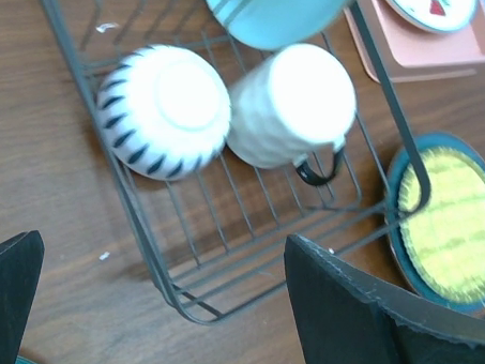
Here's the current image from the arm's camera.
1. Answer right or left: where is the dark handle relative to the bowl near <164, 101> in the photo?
right
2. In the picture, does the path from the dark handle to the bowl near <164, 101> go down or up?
up
